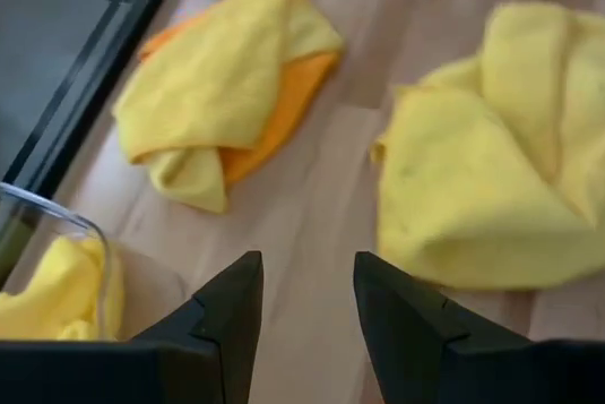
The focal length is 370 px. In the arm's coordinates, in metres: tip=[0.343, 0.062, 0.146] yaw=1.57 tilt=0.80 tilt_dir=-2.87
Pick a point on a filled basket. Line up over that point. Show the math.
Filled basket: pixel (17, 272)
Spot straight below the gripper: (358, 325)
Gap right in the picture ≈ -0.307 m
Gap up in the picture ≈ 0.054 m
Picture right, in the arm's axes = (cos(yaw), sin(yaw)) = (cos(1.57), sin(1.57)) = (0.001, 1.000)
Picture up, in the arm's axes = (-sin(yaw), cos(yaw)) = (-1.000, 0.001)
Move = gap right × picture right + gap up × picture up = -0.307 × (0.001, 1.000) + 0.054 × (-1.000, 0.001) = (-0.054, -0.307) m
Goal = tip + move = (0.343, 0.062) + (-0.054, -0.307) = (0.289, -0.245) m
Distance to move = √((-0.054)² + (-0.307)²) = 0.312 m
Lined up to begin with (within 0.02 m)? 0.312 ≥ 0.02, so no
